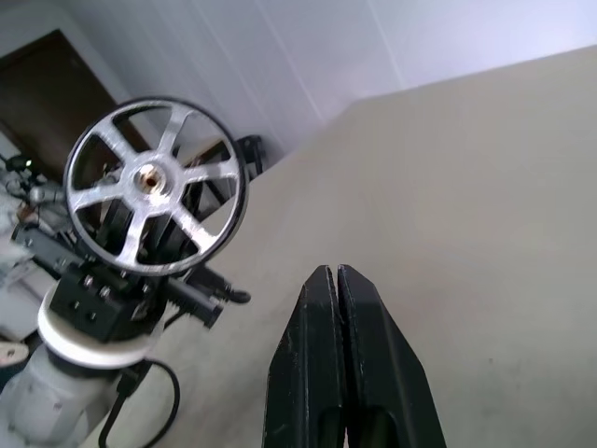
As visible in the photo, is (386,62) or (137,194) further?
(386,62)

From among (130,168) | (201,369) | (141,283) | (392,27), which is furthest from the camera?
(392,27)

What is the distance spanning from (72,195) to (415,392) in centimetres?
13.3

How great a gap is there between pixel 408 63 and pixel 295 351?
2.734 ft

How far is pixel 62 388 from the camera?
7.53 inches

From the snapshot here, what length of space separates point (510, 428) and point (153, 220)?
0.19 m

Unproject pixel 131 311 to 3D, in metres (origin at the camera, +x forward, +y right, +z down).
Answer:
(0.176, -0.077, 0.043)

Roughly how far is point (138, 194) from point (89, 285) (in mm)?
62

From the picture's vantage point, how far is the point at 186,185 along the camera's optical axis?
0.14 m

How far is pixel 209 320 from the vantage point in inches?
7.44

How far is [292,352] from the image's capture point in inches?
2.75

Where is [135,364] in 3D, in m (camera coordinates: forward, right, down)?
(0.200, -0.086, 0.078)

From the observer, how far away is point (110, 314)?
0.17 meters

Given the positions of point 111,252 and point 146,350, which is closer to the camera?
point 111,252

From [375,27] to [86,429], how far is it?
2.745 ft

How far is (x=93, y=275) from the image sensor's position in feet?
0.56

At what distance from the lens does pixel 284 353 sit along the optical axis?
0.233ft

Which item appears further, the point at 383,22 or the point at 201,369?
the point at 383,22

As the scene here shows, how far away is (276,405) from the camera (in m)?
0.06

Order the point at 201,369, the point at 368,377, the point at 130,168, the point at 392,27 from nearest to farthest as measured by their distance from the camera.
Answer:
1. the point at 368,377
2. the point at 130,168
3. the point at 201,369
4. the point at 392,27

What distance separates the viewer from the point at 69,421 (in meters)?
0.20

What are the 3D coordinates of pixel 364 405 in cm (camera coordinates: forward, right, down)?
(6.1, 1.2, 3.0)
